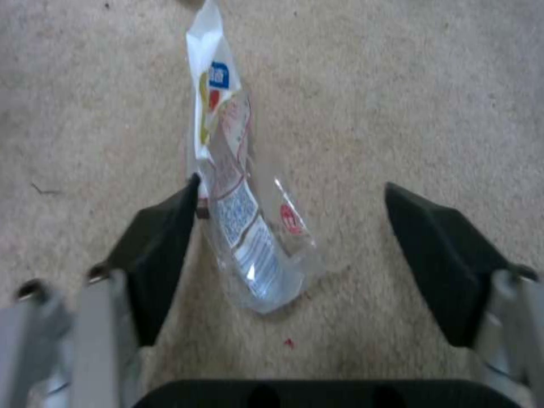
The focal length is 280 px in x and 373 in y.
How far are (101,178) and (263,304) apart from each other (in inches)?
3.76

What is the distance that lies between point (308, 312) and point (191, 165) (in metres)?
0.079

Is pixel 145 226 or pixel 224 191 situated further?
pixel 224 191

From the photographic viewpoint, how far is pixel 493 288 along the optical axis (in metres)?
0.078

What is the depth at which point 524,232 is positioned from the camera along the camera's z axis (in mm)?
151

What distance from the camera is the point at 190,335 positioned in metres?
0.120

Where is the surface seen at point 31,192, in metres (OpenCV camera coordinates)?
(-0.118, -0.005, 0.133)

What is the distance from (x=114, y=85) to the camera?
0.162 meters

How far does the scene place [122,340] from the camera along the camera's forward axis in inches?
2.92

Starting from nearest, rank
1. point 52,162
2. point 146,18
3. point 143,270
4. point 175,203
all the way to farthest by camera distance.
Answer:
1. point 143,270
2. point 175,203
3. point 52,162
4. point 146,18

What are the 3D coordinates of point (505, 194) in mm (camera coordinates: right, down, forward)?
(136, -5, 160)

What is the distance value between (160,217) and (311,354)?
0.254ft

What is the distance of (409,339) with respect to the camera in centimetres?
12.7

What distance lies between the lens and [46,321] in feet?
0.238

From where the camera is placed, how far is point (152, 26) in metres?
0.182

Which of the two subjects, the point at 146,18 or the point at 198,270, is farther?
the point at 146,18

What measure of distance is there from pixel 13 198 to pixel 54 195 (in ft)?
0.057

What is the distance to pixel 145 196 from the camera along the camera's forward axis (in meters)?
0.138

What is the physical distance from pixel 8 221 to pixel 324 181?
0.506ft

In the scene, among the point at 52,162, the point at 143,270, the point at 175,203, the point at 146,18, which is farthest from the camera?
the point at 146,18

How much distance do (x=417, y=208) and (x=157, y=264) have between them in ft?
0.320

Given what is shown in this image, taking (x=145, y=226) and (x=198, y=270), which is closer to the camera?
(x=145, y=226)

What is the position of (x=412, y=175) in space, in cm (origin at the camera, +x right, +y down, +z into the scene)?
(8.1, -1.3, 15.9)
